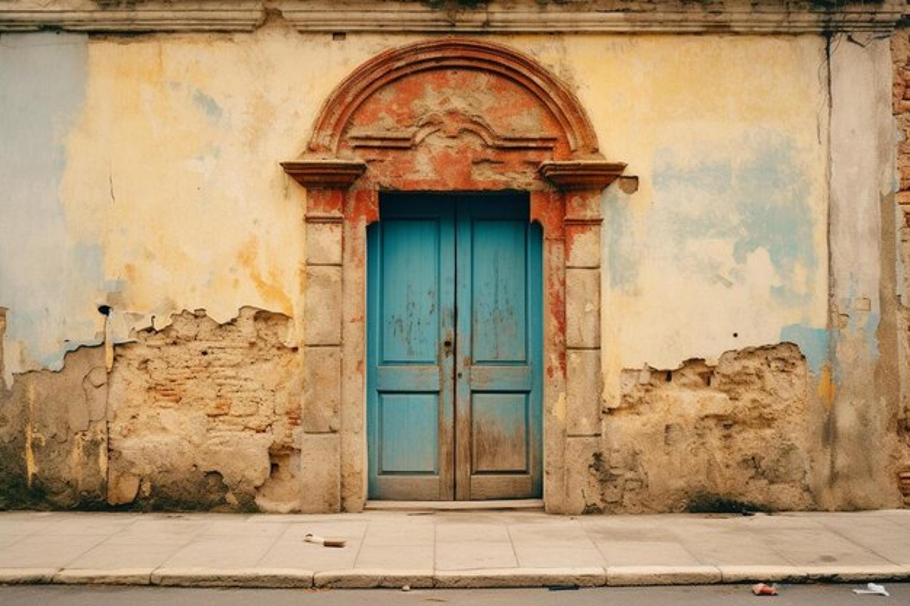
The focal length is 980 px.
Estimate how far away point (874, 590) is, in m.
5.859
